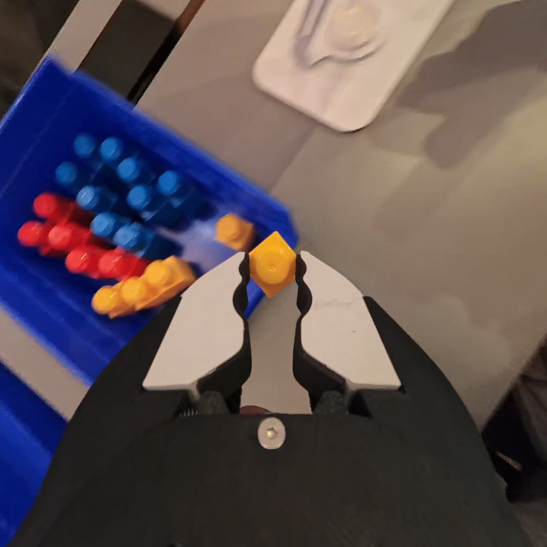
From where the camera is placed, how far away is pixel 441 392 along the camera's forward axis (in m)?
0.060

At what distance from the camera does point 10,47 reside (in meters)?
1.324

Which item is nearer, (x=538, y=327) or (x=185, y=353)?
(x=185, y=353)

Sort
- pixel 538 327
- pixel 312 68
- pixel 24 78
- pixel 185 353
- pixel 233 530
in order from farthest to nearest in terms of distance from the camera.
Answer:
pixel 24 78, pixel 312 68, pixel 538 327, pixel 185 353, pixel 233 530

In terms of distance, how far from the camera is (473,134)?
0.876ft

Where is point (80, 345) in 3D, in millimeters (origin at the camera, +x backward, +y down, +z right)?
(-219, 68, -184)

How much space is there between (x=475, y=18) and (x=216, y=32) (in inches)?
12.67

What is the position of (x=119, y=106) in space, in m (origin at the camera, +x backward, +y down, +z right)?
(-0.212, -0.154, -0.143)

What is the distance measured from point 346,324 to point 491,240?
28.9 centimetres

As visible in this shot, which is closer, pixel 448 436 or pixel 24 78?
pixel 448 436

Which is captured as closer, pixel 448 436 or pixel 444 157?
pixel 448 436

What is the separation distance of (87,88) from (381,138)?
1.044ft

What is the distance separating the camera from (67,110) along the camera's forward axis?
24.7cm

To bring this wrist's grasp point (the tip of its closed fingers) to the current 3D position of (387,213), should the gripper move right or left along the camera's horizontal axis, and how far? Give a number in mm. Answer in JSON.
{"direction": "right", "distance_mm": 137}

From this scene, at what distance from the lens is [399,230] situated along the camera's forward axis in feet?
0.890

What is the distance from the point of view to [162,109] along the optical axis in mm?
316

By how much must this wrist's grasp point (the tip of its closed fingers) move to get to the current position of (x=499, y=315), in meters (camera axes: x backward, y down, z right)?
(-0.111, 0.057, 0.250)

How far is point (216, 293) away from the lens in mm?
94

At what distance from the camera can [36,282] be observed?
0.252 m

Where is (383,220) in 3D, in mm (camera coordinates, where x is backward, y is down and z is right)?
(-274, -63, 132)

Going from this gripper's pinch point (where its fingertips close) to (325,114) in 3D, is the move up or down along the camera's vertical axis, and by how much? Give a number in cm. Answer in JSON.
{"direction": "up", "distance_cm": 18.8}

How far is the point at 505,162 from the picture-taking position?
26.1cm

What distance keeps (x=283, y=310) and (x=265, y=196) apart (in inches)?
5.71

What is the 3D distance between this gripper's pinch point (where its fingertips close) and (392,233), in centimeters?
19.5

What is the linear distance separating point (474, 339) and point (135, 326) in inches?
15.49

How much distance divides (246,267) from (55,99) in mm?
299

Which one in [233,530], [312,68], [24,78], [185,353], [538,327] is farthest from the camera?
[24,78]
